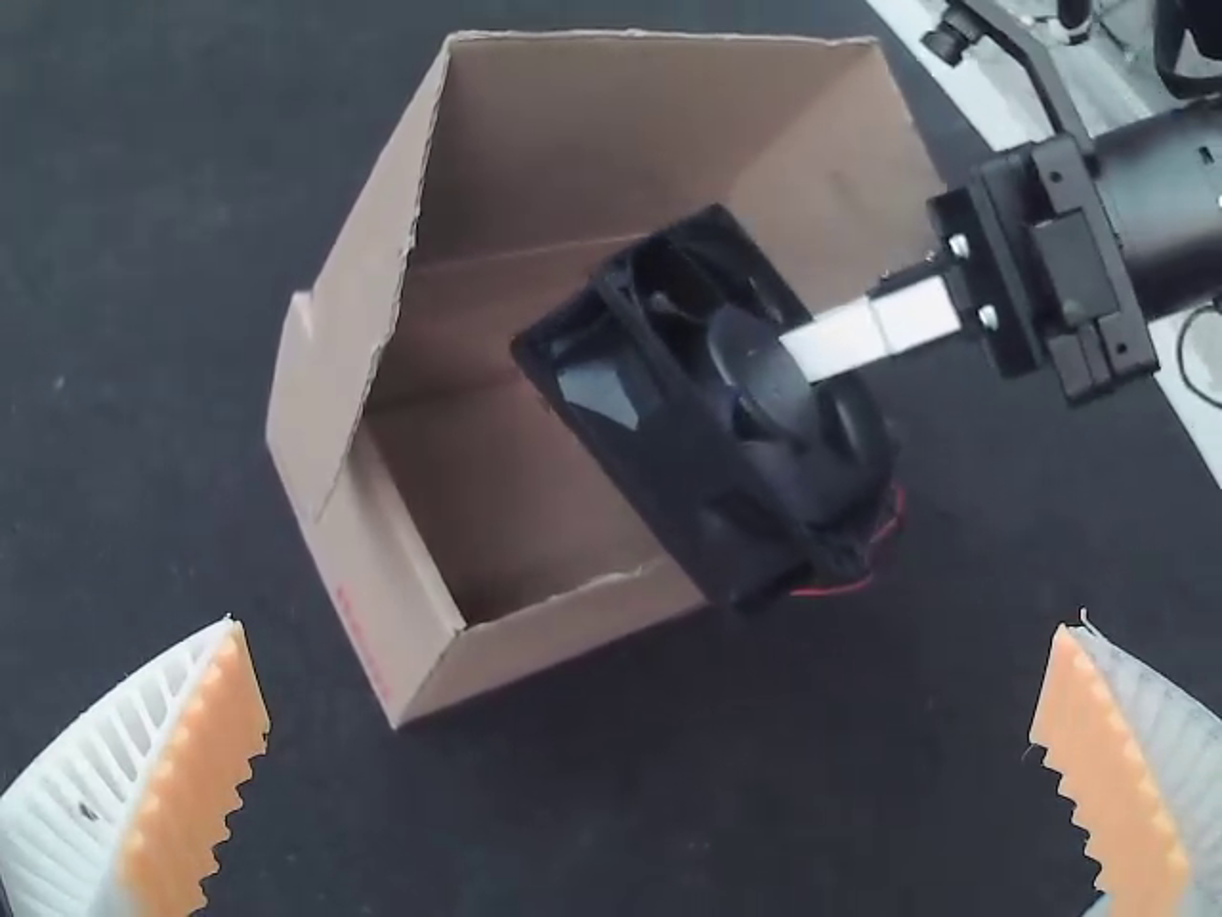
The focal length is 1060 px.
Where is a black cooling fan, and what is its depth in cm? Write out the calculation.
Pixel: (753, 469)
Endpoints: (606, 266), (856, 579)
Span in pixels = √((856 − 606)² + (579 − 266)²) = 401 px
Real span ≈ 9.2 cm
Distance = focal length × real span ÷ span in pixels = 1060 × 9.2 ÷ 401 = 24.3 cm
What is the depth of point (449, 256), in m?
0.35
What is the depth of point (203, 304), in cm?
40.8
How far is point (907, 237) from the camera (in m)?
0.35
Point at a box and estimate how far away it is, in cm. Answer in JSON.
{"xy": [478, 549], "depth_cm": 40.7}
